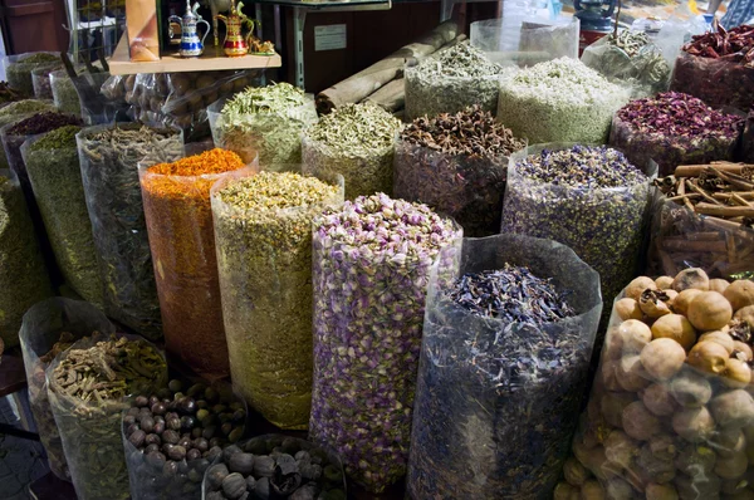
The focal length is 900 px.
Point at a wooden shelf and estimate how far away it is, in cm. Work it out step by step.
Position in the image: (189, 63)
Edge pixels: (108, 62), (280, 62)
Size in the image = 280 - 108 = 172 px
Real size ~ 37.7 cm
Distance from the camera = focal length * real size / size in the image = 900 * 37.7 / 172 = 197.3 cm
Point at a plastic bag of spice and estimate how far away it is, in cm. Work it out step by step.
Position in the image: (370, 329)
Edge pixels: (357, 480), (382, 194)
Size in the image = sqrt((382 - 357)**2 + (480 - 194)**2) = 287 px
Real size ~ 47.7 cm
Distance from the camera = focal length * real size / size in the image = 900 * 47.7 / 287 = 149.6 cm
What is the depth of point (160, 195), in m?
1.722
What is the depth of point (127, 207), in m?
1.913
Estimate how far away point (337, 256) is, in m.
1.449
